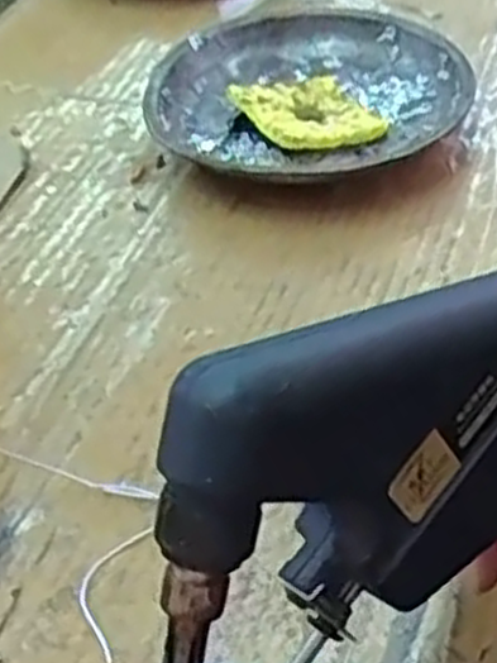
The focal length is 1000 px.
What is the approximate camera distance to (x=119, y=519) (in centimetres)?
32.7

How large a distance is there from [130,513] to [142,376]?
2.46 inches

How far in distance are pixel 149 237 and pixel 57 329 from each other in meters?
0.065

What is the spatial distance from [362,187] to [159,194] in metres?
0.091

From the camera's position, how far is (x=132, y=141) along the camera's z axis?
0.502m

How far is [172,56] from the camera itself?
508 mm

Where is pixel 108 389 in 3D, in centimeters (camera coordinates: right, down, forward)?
(-5.0, 2.2, 37.3)

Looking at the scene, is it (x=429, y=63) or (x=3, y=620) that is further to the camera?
(x=429, y=63)

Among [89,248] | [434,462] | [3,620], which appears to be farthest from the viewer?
[89,248]

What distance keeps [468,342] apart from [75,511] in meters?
0.166

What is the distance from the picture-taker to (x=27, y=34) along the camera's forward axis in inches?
24.04

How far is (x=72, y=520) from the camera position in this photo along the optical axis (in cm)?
32.6

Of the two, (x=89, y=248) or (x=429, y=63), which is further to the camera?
(x=429, y=63)

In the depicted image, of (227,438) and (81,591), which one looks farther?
(81,591)

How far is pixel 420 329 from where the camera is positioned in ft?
0.688

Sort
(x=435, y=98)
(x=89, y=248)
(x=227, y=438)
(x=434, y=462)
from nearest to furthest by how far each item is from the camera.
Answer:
(x=227, y=438)
(x=434, y=462)
(x=89, y=248)
(x=435, y=98)

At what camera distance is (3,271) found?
43.5cm

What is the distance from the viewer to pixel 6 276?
433 mm

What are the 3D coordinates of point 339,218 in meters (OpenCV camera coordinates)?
(0.040, -0.048, 0.438)

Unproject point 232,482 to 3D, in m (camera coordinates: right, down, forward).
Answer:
(-0.003, 0.028, 0.183)

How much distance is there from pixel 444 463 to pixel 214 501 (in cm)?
5.6

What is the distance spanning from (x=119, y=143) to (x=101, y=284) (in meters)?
0.105

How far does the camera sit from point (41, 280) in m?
0.424
